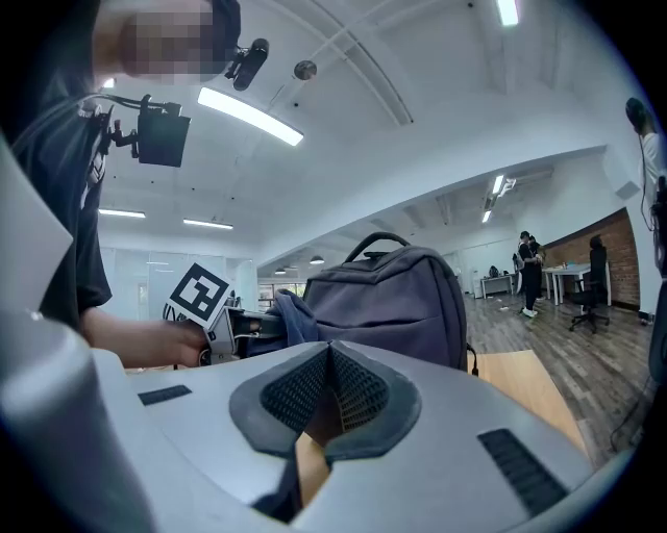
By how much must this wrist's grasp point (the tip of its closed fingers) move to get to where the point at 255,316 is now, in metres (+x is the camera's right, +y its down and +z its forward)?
(-0.097, 0.020, 0.093)

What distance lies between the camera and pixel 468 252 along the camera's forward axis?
4549 mm

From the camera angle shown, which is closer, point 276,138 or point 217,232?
point 276,138

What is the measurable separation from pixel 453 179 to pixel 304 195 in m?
2.873

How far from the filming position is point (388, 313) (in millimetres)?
209

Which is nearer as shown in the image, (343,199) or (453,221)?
(343,199)

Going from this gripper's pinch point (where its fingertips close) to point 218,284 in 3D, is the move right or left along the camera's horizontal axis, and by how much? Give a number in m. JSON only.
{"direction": "left", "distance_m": 0.128}

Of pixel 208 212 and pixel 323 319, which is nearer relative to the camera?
pixel 323 319

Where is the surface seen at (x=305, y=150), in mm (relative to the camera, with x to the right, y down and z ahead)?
(-474, -2134, 2564)

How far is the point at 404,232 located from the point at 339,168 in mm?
4208

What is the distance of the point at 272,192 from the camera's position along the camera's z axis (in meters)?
3.636

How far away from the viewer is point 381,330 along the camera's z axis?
186 mm

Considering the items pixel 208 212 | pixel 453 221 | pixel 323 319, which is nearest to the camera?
pixel 323 319

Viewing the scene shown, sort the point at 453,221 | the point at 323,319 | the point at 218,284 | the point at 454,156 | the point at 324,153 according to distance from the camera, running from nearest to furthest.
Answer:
1. the point at 218,284
2. the point at 323,319
3. the point at 454,156
4. the point at 324,153
5. the point at 453,221

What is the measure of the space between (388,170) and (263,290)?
213.28 inches

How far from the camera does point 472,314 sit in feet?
9.813

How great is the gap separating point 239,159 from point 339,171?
6.505ft

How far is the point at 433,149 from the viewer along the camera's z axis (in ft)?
5.401

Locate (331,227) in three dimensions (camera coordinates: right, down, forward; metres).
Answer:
(0.012, -0.678, 2.869)

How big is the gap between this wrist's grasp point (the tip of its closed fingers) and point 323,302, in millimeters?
196

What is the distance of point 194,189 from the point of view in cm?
288.7

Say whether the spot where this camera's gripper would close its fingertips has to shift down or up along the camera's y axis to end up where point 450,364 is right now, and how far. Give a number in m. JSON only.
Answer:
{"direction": "down", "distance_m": 0.059}

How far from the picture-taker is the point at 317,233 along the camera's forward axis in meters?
3.136

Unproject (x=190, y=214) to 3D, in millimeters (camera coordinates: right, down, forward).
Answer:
(-4234, -1479, 3688)

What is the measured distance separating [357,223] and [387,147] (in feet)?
4.435

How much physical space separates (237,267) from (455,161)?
20.007ft

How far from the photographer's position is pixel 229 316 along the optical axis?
0.174 meters
